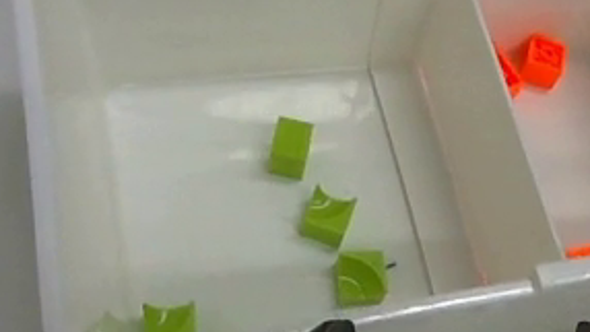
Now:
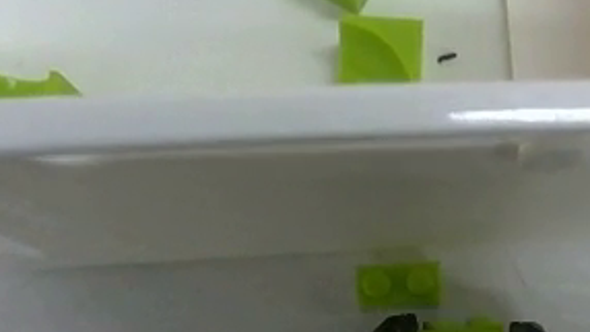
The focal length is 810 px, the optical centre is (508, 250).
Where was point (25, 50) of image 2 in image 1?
[158, 291]
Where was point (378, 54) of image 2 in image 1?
[362, 270]
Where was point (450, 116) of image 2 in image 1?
[470, 298]
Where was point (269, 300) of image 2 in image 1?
out of view
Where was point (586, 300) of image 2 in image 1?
out of view
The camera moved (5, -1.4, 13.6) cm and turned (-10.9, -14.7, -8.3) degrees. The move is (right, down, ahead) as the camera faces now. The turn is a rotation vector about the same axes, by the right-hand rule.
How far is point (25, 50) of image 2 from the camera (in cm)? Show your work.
In image 1: (158, 291)
Lens distortion: small
Corrected for the turn = (158, 291) rotated by (10.9, 14.7, 8.3) degrees = (390, 105)
Disparity in x = 390 - 25 = 365 px
Pixels from centre = 390 - 508 = -118 px
Depth = (focal length * move right - pixels from centre * move ahead) / disparity = (810 * 5 - (-118) * 13.6) / 365 = (4050 - (-1604.8)) / 365 = 5654.8 / 365 = 15.5 cm
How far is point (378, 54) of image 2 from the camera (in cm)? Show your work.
In image 1: (362, 270)
Lens distortion: small
Corrected for the turn = (362, 270) rotated by (10.9, 14.7, 8.3) degrees = (581, 109)
Disparity in x = 581 - 378 = 203 px
Pixels from centre = 581 - 508 = 73 px
Depth = (focal length * move right - pixels from centre * move ahead) / disparity = (810 * 5 - 73 * 13.6) / 203 = (4050 - 992.8) / 203 = 3057.2 / 203 = 15.1 cm
